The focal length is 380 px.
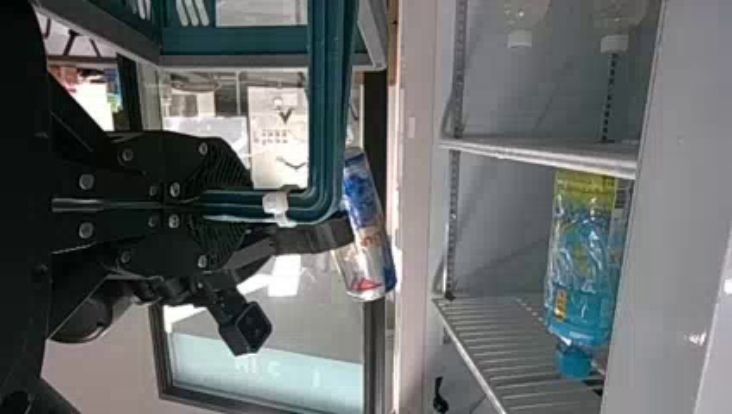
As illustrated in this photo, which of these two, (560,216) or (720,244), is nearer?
(720,244)

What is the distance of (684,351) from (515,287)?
59.9cm

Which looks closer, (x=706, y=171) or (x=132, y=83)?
(x=706, y=171)

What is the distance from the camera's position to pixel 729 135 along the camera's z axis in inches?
5.02

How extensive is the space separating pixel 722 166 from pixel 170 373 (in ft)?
3.283

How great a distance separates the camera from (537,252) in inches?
27.77

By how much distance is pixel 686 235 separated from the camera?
14.2 centimetres

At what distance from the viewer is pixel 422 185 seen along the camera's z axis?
25.49 inches

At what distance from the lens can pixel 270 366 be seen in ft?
2.576

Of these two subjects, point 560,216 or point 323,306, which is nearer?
point 560,216

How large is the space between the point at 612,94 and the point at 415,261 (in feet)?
1.464

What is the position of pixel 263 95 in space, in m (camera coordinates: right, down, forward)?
(-0.196, -0.210, 0.713)

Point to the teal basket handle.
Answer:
(323, 104)

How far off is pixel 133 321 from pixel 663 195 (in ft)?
7.745

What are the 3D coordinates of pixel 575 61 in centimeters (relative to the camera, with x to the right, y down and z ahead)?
(35.6, -24.5, 63.0)

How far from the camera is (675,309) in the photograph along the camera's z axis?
14.7 centimetres

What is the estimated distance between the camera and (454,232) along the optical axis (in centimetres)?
67.0

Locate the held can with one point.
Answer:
(368,225)

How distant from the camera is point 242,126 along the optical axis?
0.731m
